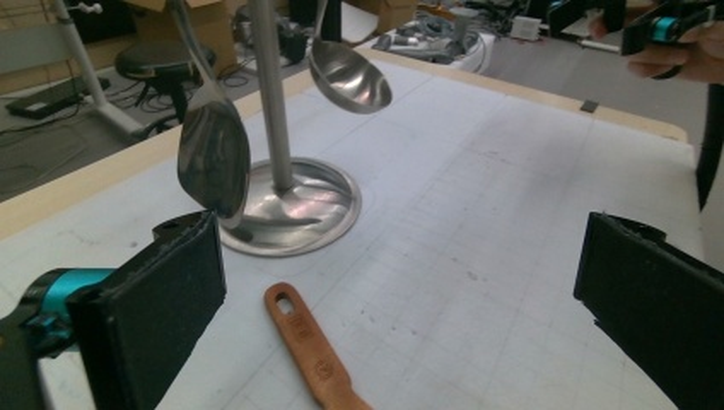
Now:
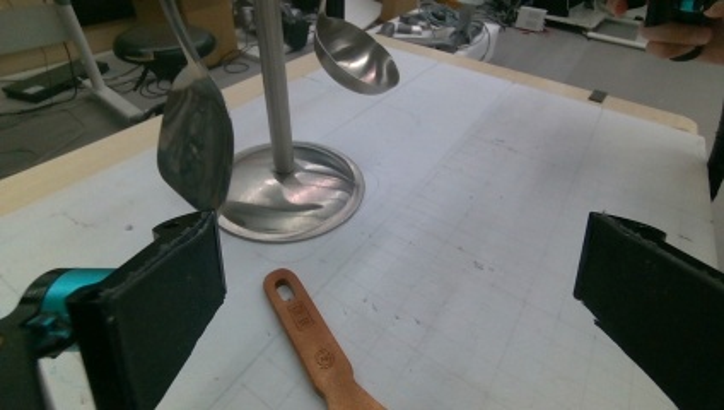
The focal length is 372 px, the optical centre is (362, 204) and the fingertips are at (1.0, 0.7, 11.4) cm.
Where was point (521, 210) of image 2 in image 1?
[514, 221]
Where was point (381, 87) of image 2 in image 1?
[375, 107]
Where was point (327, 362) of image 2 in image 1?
[326, 373]
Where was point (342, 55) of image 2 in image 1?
[336, 77]
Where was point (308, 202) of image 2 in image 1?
[307, 216]
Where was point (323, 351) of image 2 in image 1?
[322, 362]
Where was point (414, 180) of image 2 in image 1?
[409, 193]
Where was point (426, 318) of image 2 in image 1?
[421, 328]
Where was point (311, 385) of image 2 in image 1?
[311, 395]
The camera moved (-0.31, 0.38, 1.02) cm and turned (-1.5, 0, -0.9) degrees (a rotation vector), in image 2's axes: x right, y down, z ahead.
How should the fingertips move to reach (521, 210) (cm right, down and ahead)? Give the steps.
Match in image 1: (514, 221)
Lens distortion: small
Without the rotation = (514, 221) rotated by (1.5, 0, 0.9) degrees = (514, 214)
Disparity in x = 514 - 521 = -7 px, too small to triangulate
Estimated depth ≈ 34.3 cm
Right of the camera = (x - centre x) · depth / focal length = (521 - 362) · 34.3 / 372 = 14.7 cm
Down from the camera = (y - centre y) · depth / focal length = (210 - 204) · 34.3 / 372 = 0.6 cm
Offset = (right, down, depth) - fingertips = (14.7, 0.6, 34.3) - (1.0, 0.7, 11.4) = (13.7, -0.1, 22.9) cm
Between the fingers? no
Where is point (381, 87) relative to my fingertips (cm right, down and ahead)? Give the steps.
Match in image 1: (375, 107)
Lens distortion: small
Without the rotation = (375, 107) rotated by (1.5, 0, 0.9) degrees = (377, 97)
Disparity in y = 97 - 87 = 10 px
Pixels from centre = 97 - 204 = -107 px
Depth = (focal length · move down - pixels from centre · move ahead) / disparity = (372 · 0.38 - (-107) · 1.02) / 10 = (141.36 - (-109.14)) / 10 = 250.5 / 10 = 25.1 cm
Right of the camera = (x - centre x) · depth / focal length = (381 - 362) · 25.1 / 372 = 1.3 cm
Down from the camera = (y - centre y) · depth / focal length = (87 - 204) · 25.1 / 372 = -7.9 cm
Offset = (right, down, depth) - fingertips = (1.3, -7.9, 25.1) - (1.0, 0.7, 11.4) = (0.3, -8.6, 13.7) cm
Between the fingers? no
